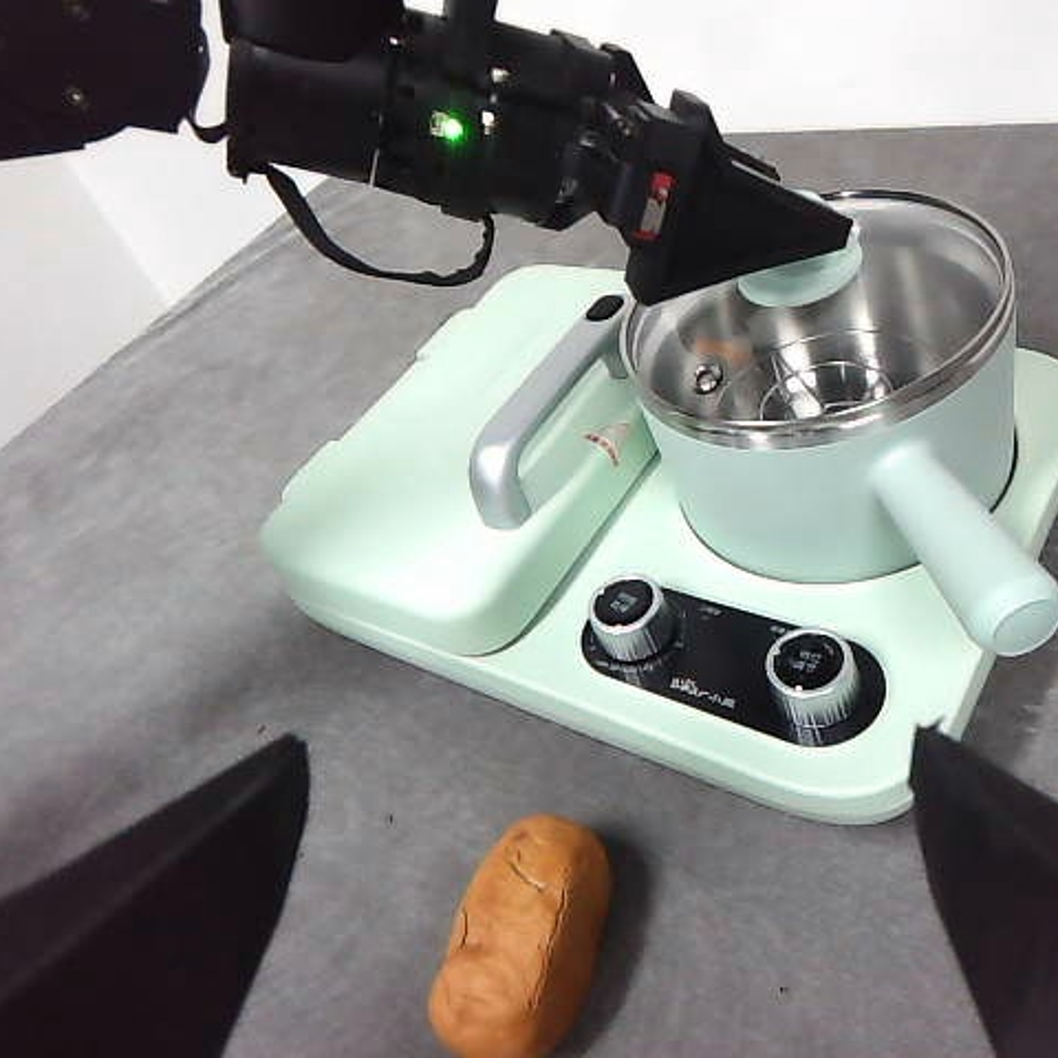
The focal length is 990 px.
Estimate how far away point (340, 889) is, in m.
0.457
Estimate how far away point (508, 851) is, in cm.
39.4
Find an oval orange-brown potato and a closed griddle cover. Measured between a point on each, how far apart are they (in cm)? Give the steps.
Oval orange-brown potato: at (527, 933), depth ≈ 36.4 cm
Closed griddle cover: at (417, 519), depth ≈ 48.5 cm
Offset in the image plane ≈ 16.5 cm
Depth offset = 48.5 - 36.4 = 12.1 cm
Distance = √(offset in the image plane² + depth offset²) = √(16.5² + 12.1²) = 20.5 cm
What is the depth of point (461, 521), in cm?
47.3
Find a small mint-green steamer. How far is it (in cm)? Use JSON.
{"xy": [834, 497], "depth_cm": 38.0}
